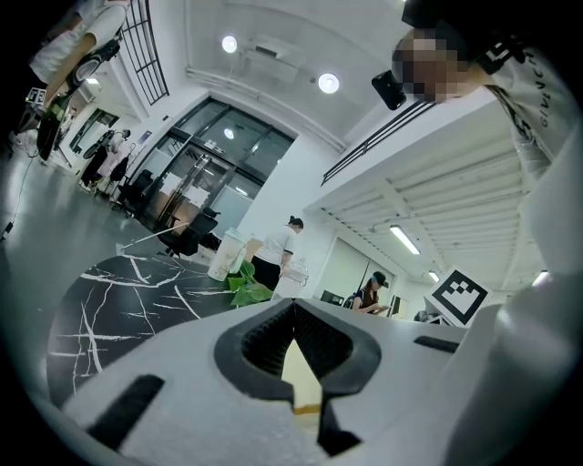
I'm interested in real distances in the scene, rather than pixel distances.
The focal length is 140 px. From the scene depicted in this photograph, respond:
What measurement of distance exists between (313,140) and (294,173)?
135.4 cm

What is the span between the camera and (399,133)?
117.3 centimetres

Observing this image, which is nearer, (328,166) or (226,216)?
(226,216)

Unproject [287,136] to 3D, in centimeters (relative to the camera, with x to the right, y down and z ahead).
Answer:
(-13.8, -292.4, 367.7)

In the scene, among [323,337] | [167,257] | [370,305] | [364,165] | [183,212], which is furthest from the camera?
[183,212]

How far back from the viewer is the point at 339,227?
3.634 m

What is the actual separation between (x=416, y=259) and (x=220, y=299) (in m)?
4.891

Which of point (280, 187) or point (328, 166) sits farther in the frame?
point (328, 166)

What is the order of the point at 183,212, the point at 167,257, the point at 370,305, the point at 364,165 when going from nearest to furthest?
1. the point at 167,257
2. the point at 370,305
3. the point at 364,165
4. the point at 183,212

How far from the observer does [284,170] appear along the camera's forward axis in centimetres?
328.0

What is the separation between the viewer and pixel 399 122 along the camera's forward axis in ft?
4.505

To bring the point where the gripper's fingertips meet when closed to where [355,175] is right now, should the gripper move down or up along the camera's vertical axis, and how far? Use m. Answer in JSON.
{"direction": "up", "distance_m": 0.868}

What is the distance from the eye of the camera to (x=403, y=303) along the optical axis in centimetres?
394.3

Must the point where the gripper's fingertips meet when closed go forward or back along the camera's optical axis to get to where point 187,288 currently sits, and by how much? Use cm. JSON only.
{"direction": "forward", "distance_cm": 14.4}

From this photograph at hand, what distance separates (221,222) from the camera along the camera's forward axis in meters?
2.991

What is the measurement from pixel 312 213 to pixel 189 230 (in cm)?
267.2

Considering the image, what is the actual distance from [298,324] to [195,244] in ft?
7.189

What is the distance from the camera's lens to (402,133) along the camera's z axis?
1.122m

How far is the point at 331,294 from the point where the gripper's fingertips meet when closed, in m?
3.418

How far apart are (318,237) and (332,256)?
2.193 ft

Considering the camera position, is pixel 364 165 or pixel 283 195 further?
pixel 283 195

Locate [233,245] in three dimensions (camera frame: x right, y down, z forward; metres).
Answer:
(-0.201, 0.045, 0.452)

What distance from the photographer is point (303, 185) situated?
11.119 feet

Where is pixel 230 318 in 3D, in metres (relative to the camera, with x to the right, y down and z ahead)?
(-0.038, 0.053, 0.072)

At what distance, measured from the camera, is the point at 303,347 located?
0.278 feet

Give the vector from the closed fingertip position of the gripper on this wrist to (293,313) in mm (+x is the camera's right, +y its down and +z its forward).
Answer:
(-7, 10, -12)

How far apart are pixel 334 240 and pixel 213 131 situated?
14.801 feet
